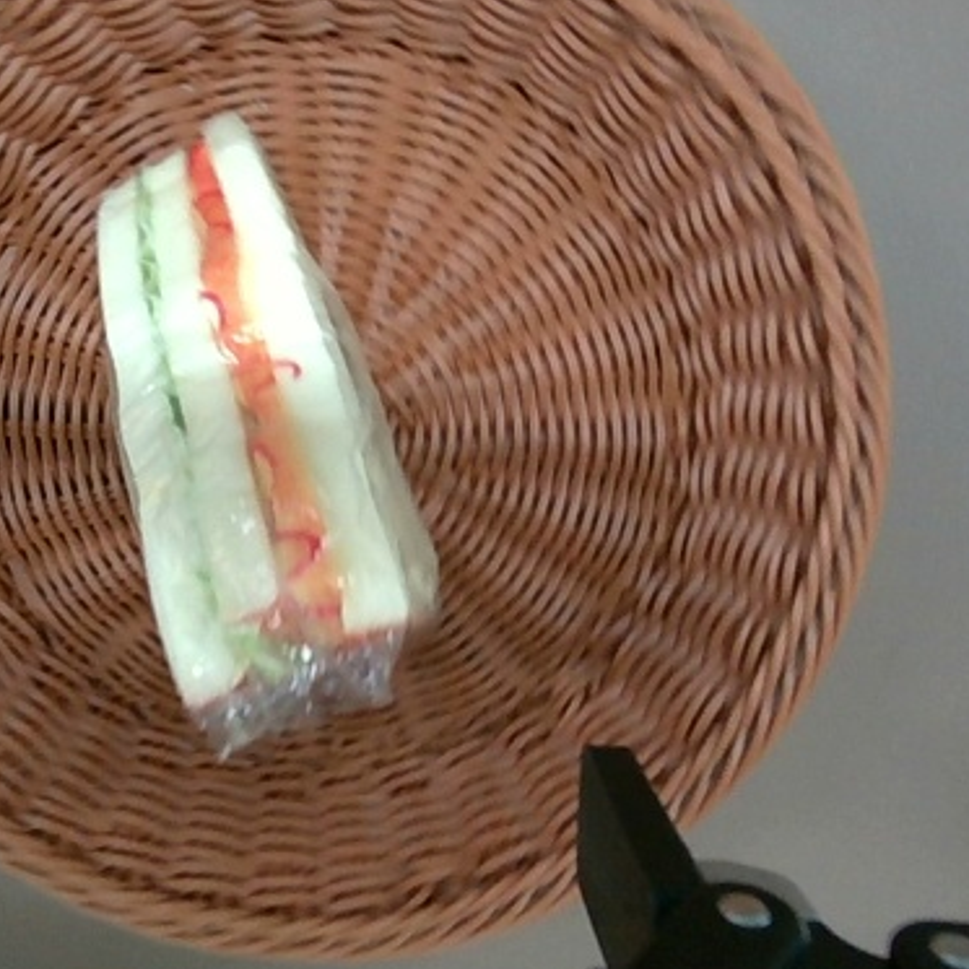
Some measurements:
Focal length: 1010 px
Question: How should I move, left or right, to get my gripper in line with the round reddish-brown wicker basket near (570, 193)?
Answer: right

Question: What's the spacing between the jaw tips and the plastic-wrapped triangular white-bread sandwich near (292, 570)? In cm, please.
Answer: 3.8

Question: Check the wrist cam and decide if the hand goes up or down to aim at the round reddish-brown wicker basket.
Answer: up

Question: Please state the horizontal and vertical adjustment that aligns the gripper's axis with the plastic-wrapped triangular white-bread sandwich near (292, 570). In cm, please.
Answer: left: 0.1, up: 2.3

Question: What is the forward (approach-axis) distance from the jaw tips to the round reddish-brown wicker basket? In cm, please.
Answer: 13.7

